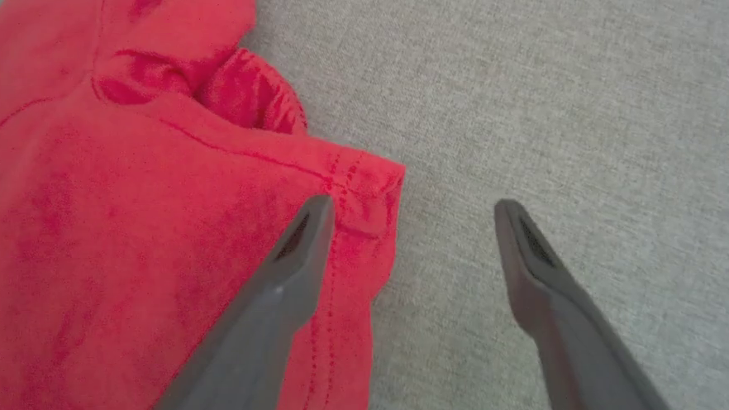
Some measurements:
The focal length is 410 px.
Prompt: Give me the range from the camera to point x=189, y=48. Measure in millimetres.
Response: Its depth is about 131 millimetres.

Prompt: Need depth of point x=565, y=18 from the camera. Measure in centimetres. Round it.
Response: Roughly 15 centimetres.

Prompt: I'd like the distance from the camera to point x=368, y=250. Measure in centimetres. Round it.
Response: The depth is 12 centimetres.

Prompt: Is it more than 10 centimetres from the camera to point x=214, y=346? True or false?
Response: false

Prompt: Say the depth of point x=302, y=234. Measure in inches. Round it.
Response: 4 inches, roughly.

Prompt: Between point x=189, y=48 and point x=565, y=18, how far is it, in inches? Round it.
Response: Straight line: 6 inches.

